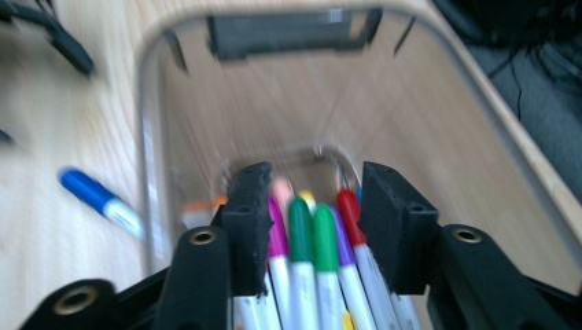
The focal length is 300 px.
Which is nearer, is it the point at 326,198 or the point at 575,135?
the point at 326,198

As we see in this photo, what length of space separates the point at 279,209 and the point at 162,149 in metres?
0.122

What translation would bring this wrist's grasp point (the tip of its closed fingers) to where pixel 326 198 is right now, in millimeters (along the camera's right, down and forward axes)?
(21, 22, 138)

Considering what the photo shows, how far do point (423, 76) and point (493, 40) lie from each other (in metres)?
1.519

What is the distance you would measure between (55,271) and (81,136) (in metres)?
0.105

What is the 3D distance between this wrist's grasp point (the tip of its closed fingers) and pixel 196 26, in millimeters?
97

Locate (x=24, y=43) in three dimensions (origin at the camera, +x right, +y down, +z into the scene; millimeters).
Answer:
(-244, -111, 272)

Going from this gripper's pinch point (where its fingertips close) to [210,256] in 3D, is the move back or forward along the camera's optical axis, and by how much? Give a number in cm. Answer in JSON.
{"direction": "back", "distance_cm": 5.1}

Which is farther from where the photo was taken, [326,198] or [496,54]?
[496,54]

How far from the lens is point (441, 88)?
0.168 m

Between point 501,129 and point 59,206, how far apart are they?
28.6 centimetres

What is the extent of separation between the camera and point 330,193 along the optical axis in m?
0.254

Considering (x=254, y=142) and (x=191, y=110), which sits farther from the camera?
(x=254, y=142)

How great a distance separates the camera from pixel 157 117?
0.386ft

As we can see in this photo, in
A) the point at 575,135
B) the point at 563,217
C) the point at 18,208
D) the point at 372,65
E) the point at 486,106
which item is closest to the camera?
the point at 563,217

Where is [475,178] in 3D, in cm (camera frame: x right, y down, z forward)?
(10.0, 0.7, 16.1)

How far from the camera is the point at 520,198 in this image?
0.454 feet

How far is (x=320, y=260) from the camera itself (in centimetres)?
20.0

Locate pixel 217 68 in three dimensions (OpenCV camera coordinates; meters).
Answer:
(-0.041, -0.055, 0.170)

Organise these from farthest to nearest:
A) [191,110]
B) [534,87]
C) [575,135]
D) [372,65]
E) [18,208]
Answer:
[534,87], [575,135], [18,208], [372,65], [191,110]

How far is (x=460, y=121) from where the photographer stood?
16.1 cm

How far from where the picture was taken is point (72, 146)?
0.238 metres

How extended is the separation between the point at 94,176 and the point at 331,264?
0.192m

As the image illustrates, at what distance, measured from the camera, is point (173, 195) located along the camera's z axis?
0.108 m

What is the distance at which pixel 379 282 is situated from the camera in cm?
21.2

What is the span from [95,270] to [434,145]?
9.45 inches

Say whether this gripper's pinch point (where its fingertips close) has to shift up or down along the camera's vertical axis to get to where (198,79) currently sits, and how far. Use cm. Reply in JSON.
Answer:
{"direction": "up", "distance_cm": 5.4}
